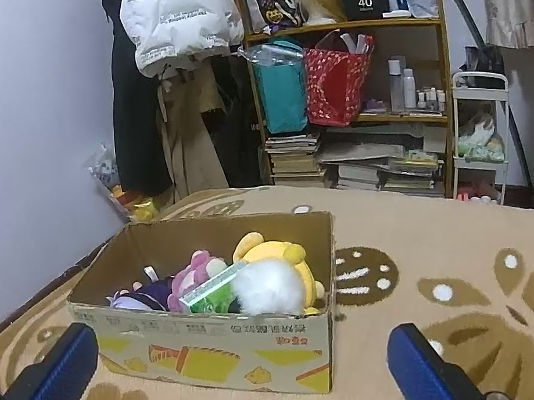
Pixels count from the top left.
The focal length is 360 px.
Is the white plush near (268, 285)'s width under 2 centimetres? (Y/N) N.
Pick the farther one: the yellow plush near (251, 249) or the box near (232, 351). It would be the yellow plush.
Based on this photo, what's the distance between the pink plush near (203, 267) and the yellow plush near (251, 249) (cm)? They're about 5.5 centimetres apart.
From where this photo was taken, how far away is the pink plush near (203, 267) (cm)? The pink plush near (203, 267) sits about 35.6 centimetres away.
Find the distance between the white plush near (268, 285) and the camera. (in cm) The white plush near (268, 285) sits about 25.8 centimetres away.
